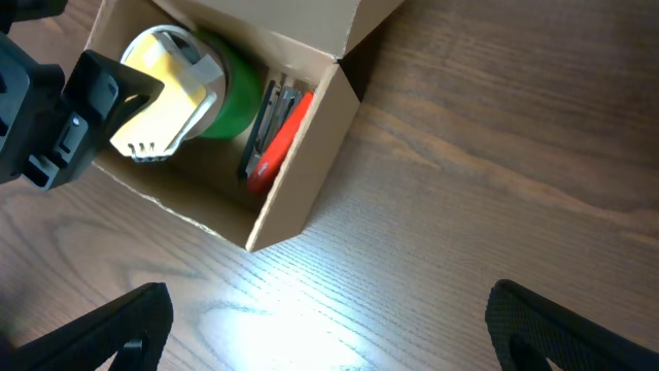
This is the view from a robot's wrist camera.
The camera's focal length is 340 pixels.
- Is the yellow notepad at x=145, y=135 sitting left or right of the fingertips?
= left
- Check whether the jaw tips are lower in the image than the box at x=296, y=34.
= yes
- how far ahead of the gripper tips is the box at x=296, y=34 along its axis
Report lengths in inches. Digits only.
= 6.1
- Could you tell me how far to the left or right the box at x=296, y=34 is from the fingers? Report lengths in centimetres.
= left 2.0
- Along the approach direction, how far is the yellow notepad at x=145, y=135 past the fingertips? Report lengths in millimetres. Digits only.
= 143
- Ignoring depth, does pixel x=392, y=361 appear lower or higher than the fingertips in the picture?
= lower
